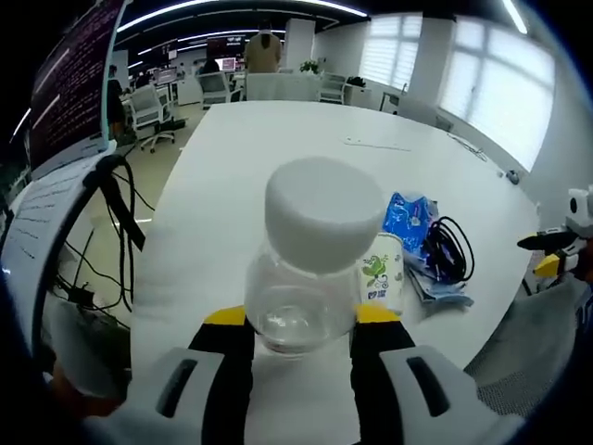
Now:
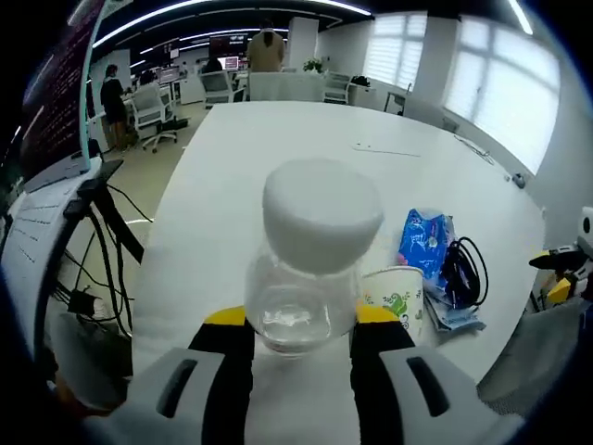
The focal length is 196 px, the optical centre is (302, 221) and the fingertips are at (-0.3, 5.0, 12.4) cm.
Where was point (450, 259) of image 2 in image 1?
[433, 237]
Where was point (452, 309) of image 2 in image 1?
[437, 282]
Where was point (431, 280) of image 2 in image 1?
[413, 253]
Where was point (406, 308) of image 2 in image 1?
[385, 269]
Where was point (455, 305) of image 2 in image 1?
[439, 278]
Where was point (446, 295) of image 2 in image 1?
[428, 267]
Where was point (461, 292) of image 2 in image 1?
[446, 267]
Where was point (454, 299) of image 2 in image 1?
[438, 272]
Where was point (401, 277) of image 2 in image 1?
[380, 243]
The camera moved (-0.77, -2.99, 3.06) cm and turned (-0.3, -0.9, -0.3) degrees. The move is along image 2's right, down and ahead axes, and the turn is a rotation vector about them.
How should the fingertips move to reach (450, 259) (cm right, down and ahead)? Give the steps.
Same point in image 1: (433, 237)
Lens distortion: too large to triangulate
Depth ≈ 20.4 cm
Right of the camera ≈ 20.0 cm
Down from the camera ≈ 5.1 cm
Offset = (right, down, depth) − fingertips = (20.0, 5.1, 20.4) − (-0.3, 5.0, 12.4) = (20.3, 0.1, 8.0) cm
If I closed now, would that point be between the fingertips? no
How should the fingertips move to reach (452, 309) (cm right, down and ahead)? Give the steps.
Same point in image 1: (437, 282)
Lens distortion: too large to triangulate
Depth ≈ 17.9 cm
Right of the camera ≈ 19.6 cm
Down from the camera ≈ 11.4 cm
Offset = (right, down, depth) − fingertips = (19.6, 11.4, 17.9) − (-0.3, 5.0, 12.4) = (19.9, 6.4, 5.5) cm
If I closed now, would that point be between the fingertips? no
